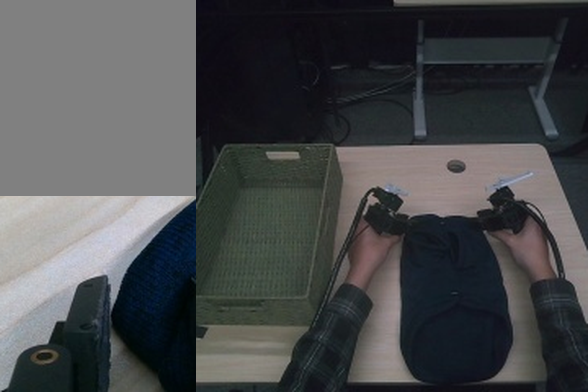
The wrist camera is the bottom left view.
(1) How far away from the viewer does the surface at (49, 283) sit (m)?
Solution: 0.120 m
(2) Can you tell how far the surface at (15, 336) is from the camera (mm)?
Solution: 111 mm
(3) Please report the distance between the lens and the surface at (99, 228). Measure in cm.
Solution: 13.2 cm
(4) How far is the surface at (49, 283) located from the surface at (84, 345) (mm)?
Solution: 52 mm
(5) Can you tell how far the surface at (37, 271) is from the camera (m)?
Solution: 0.122 m
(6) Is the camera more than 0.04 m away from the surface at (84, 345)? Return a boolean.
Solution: True
